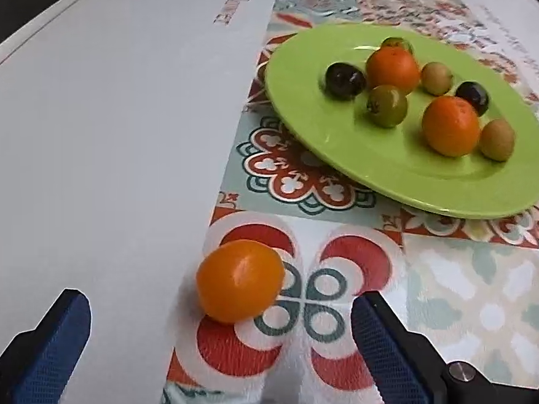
The dark fruit at (342, 79) is how far from the camera? Answer in a sentence. Answer: The dark fruit at (342, 79) is at a depth of 23.4 centimetres.
In the real world, how wide is the small glossy orange citrus fruit at (240, 279)? Answer in a sentence. Answer: The width of the small glossy orange citrus fruit at (240, 279) is 3.6 centimetres.
Between the small glossy orange citrus fruit at (240, 279) and the round lime-green plate at (394, 162), what's closest to the camera? Answer in a sentence. Answer: The nearer to the camera, of the small glossy orange citrus fruit at (240, 279) and the round lime-green plate at (394, 162), is the small glossy orange citrus fruit.
